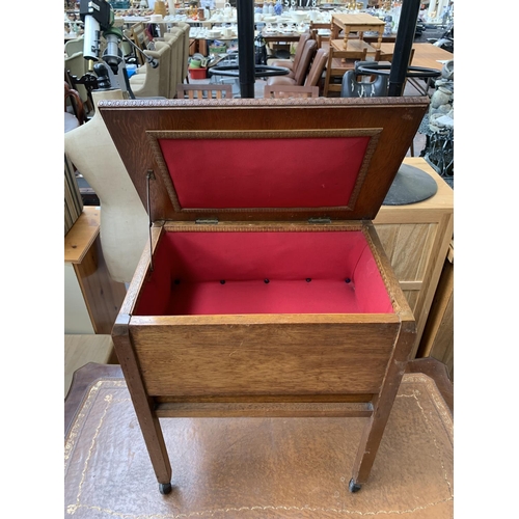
Compare the real-world size of the wood grain panel seen at x=263, y=357 and the hinged lid. Which is larger?
[a] the hinged lid [b] the wood grain panel
a
Work out how far the hinged lid is from the camera's viewpoint.
[a] 28.1 cm [b] 50.0 cm [c] 88.9 cm [d] 158.0 cm
c
